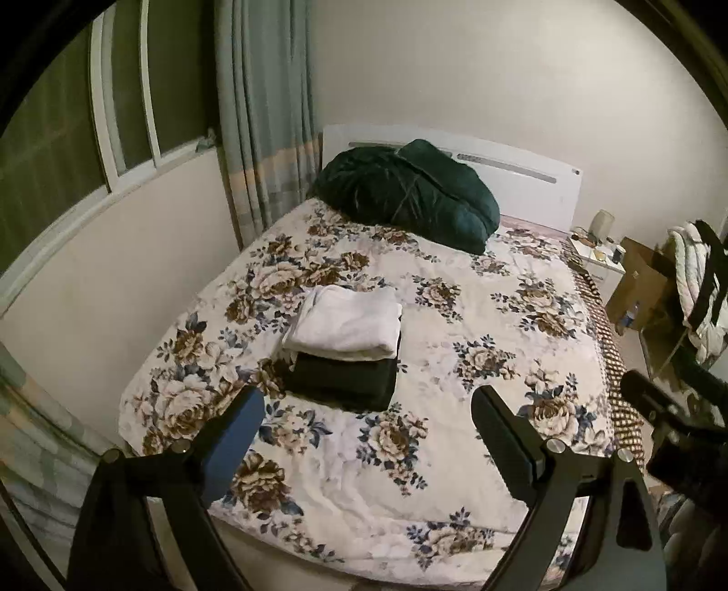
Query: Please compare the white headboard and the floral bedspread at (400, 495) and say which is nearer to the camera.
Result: the floral bedspread
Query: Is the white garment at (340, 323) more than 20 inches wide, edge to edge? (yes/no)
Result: no
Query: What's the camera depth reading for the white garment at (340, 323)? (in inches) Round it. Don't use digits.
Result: twenty-six inches
